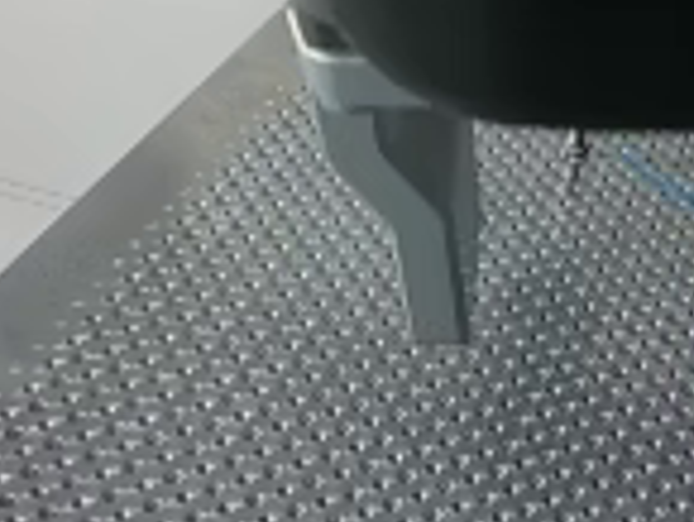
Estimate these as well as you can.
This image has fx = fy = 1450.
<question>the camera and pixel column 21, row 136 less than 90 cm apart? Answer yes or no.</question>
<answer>No</answer>
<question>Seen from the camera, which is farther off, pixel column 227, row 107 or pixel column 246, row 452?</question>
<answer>Pixel column 227, row 107</answer>
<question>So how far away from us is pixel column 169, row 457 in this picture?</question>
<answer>Roughly 72.0 cm</answer>
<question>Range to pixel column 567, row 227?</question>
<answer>Roughly 89.4 cm</answer>
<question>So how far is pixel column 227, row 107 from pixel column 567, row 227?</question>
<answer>Roughly 24.3 cm</answer>
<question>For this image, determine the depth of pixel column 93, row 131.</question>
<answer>Roughly 196.2 cm</answer>
